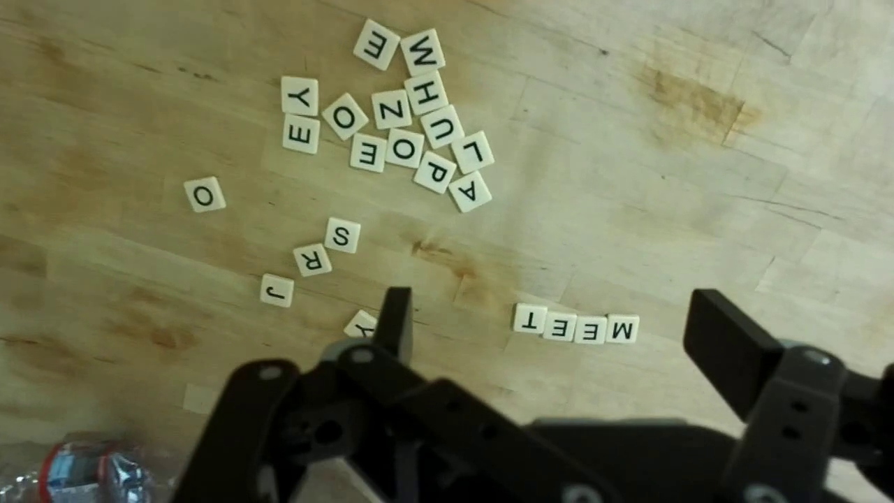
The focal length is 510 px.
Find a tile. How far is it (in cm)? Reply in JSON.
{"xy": [377, 44], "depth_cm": 25.6}
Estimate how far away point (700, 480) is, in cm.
8.2
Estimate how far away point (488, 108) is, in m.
0.269
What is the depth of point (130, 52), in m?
0.266
